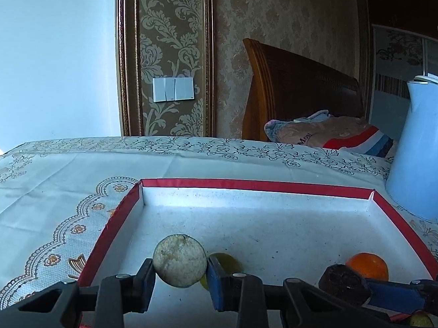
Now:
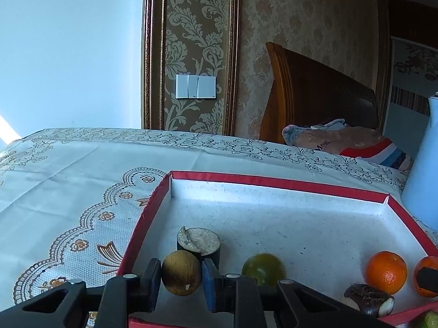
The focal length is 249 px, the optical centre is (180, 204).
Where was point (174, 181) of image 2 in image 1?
[144, 189]
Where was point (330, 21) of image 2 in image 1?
[308, 13]
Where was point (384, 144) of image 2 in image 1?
[370, 131]
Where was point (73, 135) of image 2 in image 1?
[52, 147]
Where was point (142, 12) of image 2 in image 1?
[115, 18]
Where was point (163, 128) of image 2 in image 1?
[142, 133]
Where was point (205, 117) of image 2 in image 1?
[184, 118]
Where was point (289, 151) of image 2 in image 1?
[267, 147]
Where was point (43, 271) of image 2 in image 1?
[19, 287]
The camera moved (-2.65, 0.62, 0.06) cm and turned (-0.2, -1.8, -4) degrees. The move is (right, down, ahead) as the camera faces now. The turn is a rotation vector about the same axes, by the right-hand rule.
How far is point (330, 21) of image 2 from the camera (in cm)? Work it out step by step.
Same point in image 1: (308, 13)
Lens distortion: too large to triangulate
Depth by eye ≈ 110.8 cm
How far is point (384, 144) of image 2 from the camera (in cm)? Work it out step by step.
Same point in image 1: (370, 131)
Lens distortion: too large to triangulate
Depth by eye ≈ 126.6 cm
